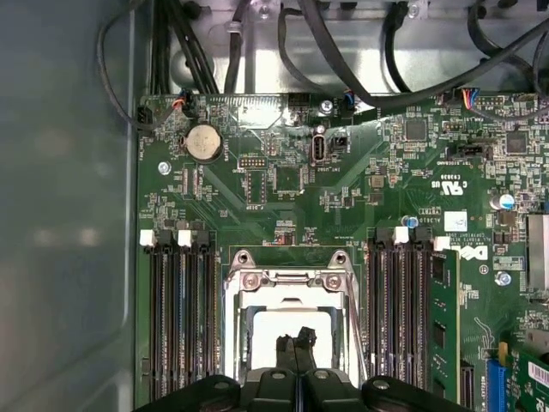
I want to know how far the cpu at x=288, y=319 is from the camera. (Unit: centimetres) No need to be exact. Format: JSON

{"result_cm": 19}

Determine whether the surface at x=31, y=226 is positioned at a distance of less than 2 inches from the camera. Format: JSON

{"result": false}

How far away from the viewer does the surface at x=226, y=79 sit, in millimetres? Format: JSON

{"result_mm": 214}

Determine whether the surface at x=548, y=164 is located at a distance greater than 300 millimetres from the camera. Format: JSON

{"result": false}

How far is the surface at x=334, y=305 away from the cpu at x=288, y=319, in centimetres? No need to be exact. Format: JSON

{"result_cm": 3}

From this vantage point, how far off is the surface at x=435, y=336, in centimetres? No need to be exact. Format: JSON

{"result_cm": 18}

